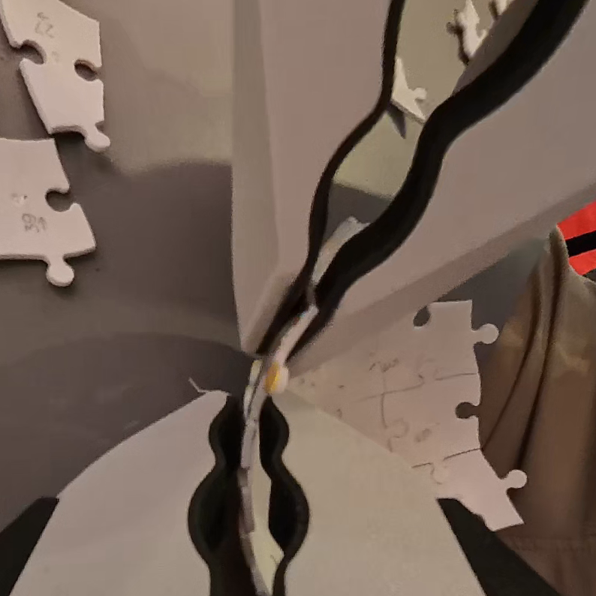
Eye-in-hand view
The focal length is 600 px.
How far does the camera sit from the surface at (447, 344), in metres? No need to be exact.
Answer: 0.19m
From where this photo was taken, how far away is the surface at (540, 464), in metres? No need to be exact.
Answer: 0.31m
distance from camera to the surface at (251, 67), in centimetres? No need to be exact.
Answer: 9cm
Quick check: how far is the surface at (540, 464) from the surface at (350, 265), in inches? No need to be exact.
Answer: 10in
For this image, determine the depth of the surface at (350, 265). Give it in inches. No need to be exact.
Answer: 4in
